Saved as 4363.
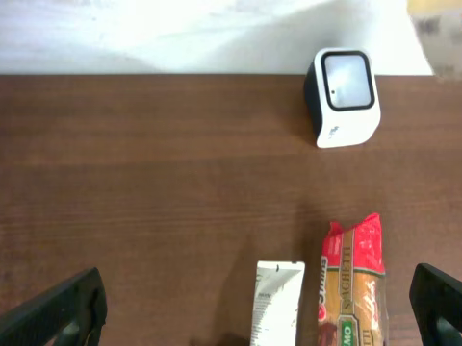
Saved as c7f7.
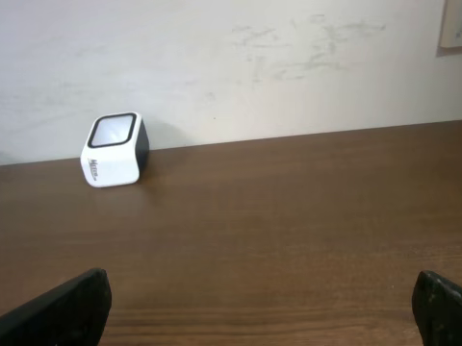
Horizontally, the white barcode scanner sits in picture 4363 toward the right.
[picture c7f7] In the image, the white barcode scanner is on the left.
